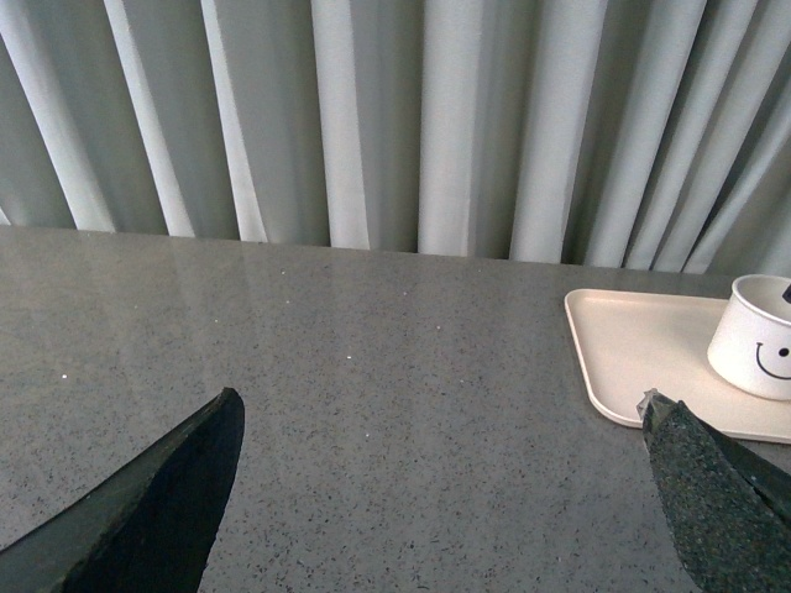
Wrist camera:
- How far must I translate sideways so my jaws align with the mug?
- right 29.6 centimeters
- How far forward until the jaws are level with the mug?
- approximately 26.7 centimeters
